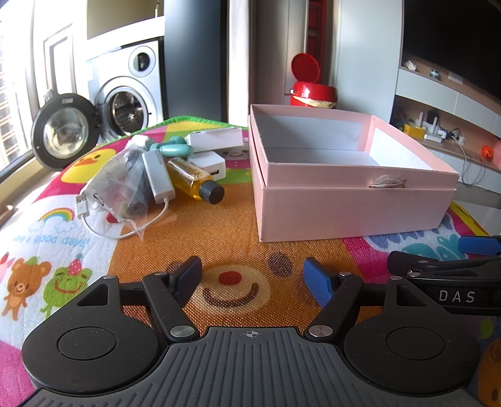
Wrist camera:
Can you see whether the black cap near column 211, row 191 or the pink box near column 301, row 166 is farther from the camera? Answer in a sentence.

Of the black cap near column 211, row 191 and the pink box near column 301, row 166, the more remote from the camera is the black cap.

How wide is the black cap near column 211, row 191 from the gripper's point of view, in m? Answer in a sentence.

In reality, the black cap near column 211, row 191 is 0.024 meters wide.

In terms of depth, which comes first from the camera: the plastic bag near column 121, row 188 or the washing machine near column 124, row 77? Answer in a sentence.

Looking at the plastic bag near column 121, row 188 and the washing machine near column 124, row 77, the camera sits closer to the plastic bag.

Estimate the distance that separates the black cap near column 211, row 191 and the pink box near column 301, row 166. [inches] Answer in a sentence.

The Euclidean distance from the black cap near column 211, row 191 to the pink box near column 301, row 166 measures 3.6 inches.

